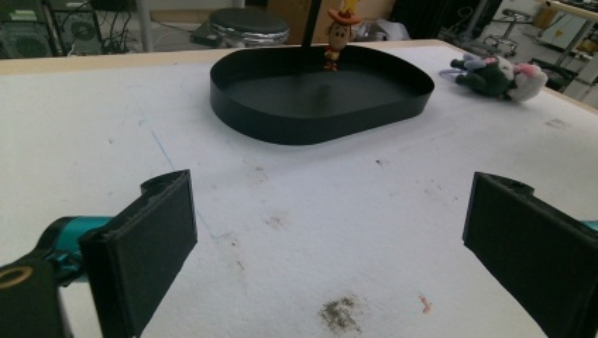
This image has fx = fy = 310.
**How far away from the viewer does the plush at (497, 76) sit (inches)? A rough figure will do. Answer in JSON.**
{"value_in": 18}

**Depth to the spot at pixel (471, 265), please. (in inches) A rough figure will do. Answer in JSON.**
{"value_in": 9}

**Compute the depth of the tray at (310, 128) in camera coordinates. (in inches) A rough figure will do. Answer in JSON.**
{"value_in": 11}

